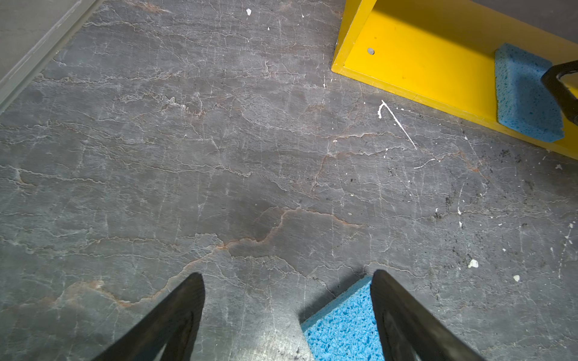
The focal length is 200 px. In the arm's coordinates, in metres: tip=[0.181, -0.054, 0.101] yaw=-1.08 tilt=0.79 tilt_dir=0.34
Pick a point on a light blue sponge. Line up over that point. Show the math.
Light blue sponge: at (525, 97)
Where the gripper would land: (270, 265)
Gap right in the picture ≈ 0.314 m
Gap up in the picture ≈ 0.179 m
Picture right, in the arm's axes = (cos(yaw), sin(yaw)) = (cos(-1.08), sin(-1.08)) = (0.471, -0.882)
Picture up, in the arm's axes = (-sin(yaw), cos(yaw)) = (0.882, 0.471)
Move = gap right · picture right + gap up · picture up = 0.314 · (0.471, -0.882) + 0.179 · (0.882, 0.471) = (0.306, -0.193) m
Target = tip + move = (0.181, -0.054) + (0.306, -0.193) = (0.487, -0.247) m
Length of the move = √(0.306² + (-0.193)²) = 0.362 m
Lined up before the move (within 0.02 m)? 0.362 ≥ 0.02, so no
